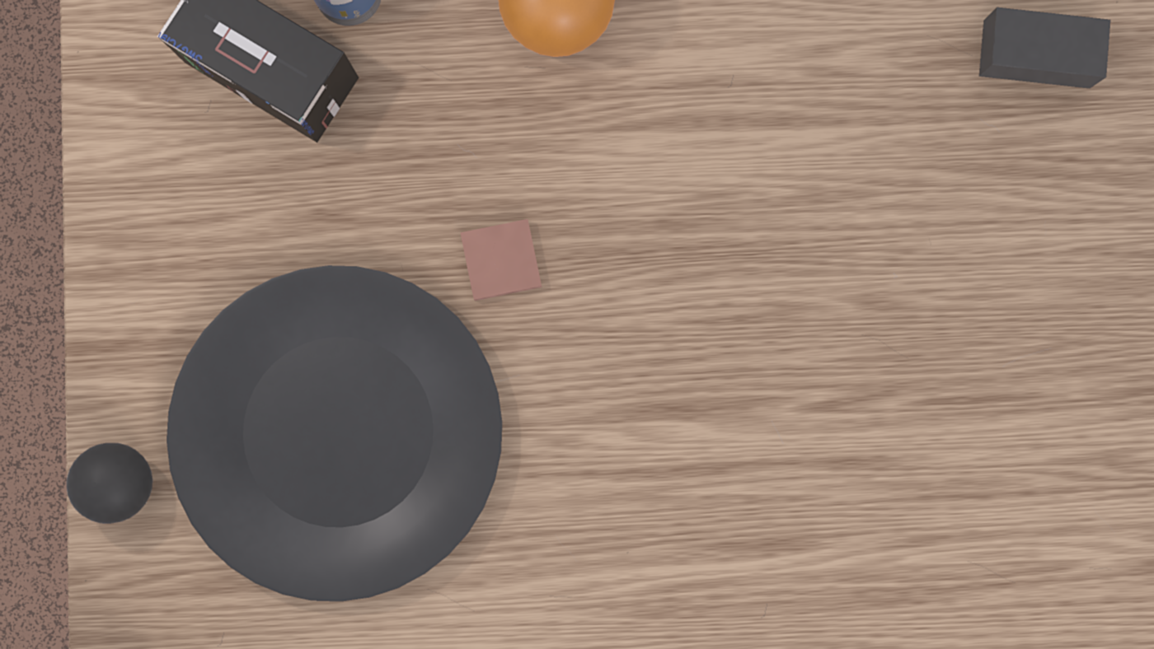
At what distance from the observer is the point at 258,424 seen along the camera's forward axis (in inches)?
35.42

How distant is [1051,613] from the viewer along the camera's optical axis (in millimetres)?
894

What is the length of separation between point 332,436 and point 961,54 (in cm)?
54.6

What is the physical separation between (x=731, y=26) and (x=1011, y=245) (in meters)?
0.264

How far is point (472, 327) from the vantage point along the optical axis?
0.911 meters

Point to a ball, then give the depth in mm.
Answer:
[109, 483], 845 mm

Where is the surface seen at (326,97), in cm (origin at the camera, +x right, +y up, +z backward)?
(-17.9, 16.2, -88.3)

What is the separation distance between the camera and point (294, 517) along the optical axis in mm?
894

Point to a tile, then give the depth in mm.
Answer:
(500, 259), 906 mm

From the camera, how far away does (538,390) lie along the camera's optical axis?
2.975 ft

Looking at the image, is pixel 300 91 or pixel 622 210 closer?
pixel 300 91

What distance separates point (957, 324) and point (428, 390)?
39.1cm

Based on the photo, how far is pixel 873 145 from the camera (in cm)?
92.4

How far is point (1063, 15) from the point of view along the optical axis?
0.903 m

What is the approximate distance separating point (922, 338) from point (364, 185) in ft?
1.399

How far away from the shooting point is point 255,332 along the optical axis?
898 mm

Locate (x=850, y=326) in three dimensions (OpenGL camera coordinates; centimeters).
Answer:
(20.1, -0.2, -91.2)
